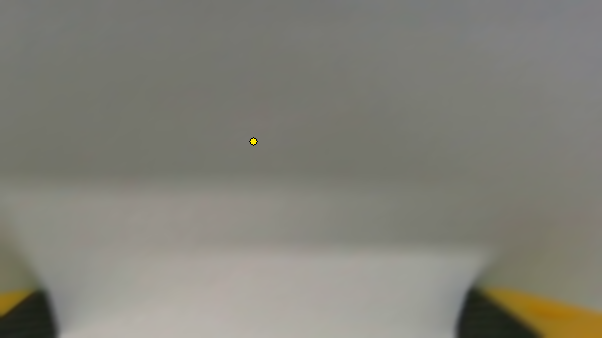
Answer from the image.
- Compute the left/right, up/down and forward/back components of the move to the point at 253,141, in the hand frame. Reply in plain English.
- That's 0.0 inches to the left, 1.6 inches up and 0.2 inches back.
